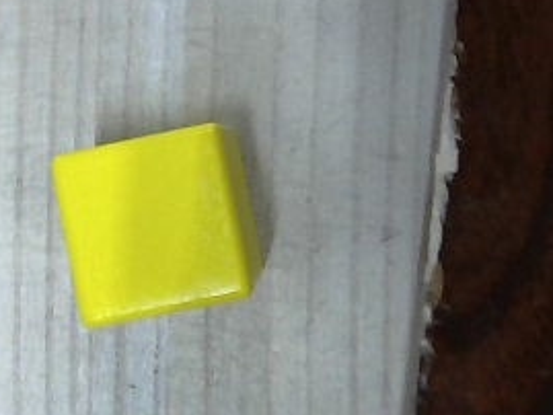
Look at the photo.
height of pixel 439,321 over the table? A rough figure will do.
0 inches
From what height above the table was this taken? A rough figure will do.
9 inches
